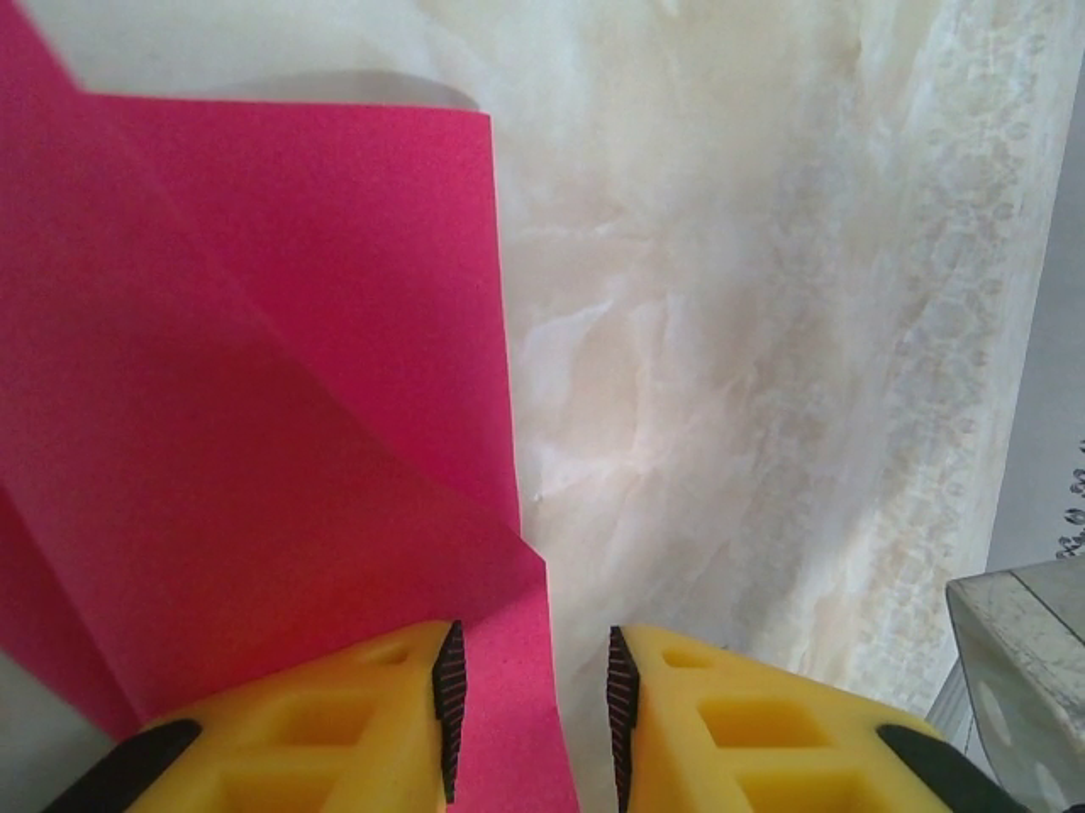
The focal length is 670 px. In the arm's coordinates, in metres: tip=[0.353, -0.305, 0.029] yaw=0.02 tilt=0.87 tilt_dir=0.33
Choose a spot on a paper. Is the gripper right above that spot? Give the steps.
Paper: at (255, 373)
Spot straight below the gripper: (491, 632)
Error right in the picture ≈ -0.032 m
Error up in the picture ≈ 0.043 m
Picture right, in the arm's axes = (cos(yaw), sin(yaw)) = (cos(0.02), sin(0.02)) = (1.000, 0.020)
Picture up, in the arm's axes = (-sin(yaw), cos(yaw)) = (-0.020, 1.000)
Move = error right × picture right + error up × picture up = -0.032 × (1.000, 0.020) + 0.043 × (-0.020, 1.000) = (-0.033, 0.042) m
New position = tip + move = (0.353, -0.305) + (-0.033, 0.042) = (0.320, -0.263) m
Distance to move = √((-0.033)² + 0.042²) = 0.053 m
Lined up (within 0.02 m)? 0.053 ≥ 0.02, so no
